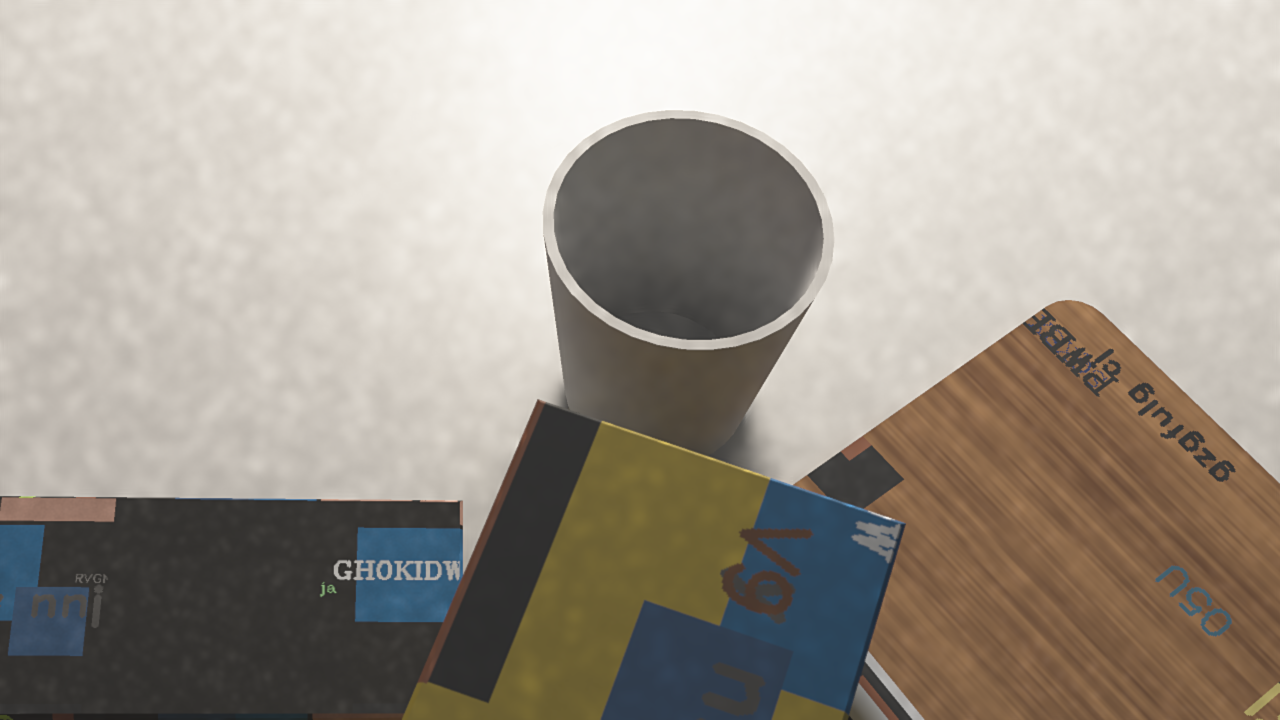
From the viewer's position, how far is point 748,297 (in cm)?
64.9

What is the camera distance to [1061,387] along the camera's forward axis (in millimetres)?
677

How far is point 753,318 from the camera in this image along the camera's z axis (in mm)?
650

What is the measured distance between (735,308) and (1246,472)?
0.167m

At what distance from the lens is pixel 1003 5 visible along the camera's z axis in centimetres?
76.3

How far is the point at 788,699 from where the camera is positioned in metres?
0.307

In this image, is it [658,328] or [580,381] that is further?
[658,328]

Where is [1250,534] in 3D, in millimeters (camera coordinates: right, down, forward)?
(186, 53, 655)

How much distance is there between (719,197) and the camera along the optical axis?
633 mm

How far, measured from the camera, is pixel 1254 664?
2.074 feet

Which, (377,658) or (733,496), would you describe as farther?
(377,658)

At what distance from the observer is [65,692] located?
0.510 m

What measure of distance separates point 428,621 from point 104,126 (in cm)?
24.9

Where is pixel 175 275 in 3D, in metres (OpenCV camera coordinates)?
(-0.144, -0.026, 0.669)

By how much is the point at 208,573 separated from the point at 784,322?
165 millimetres

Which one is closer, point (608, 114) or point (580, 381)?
point (580, 381)

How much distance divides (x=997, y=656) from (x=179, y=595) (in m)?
0.239

